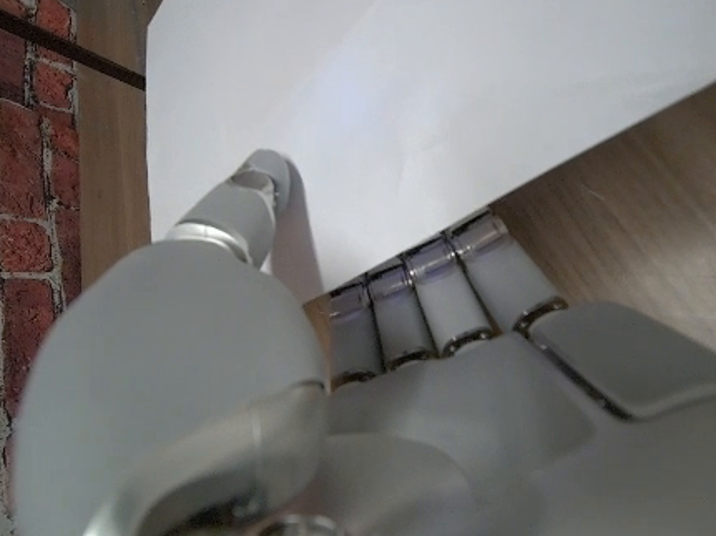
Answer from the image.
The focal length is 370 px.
[request] Find out if pixel (83, 171) is farther than 310 millimetres from the camera
(yes/no)
[reply] yes
[request] Need to know how much deeper pixel (40, 178) is than pixel (671, 326).
[reply] 474 millimetres
[request] How far is pixel (676, 218) from me, looking through this camera?
[reply] 133 millimetres
[request] Which lies at the greater depth: pixel (82, 183) or pixel (693, 226)?
[reply] pixel (82, 183)
[request] Along the viewing direction, how far away is pixel (640, 151)?
[reply] 142 millimetres
[request] How far is pixel (83, 171) located from pixel (640, 151)?
[reply] 764 millimetres
[request] How far off is pixel (40, 178) from pixel (676, 218)?
[reply] 798 millimetres
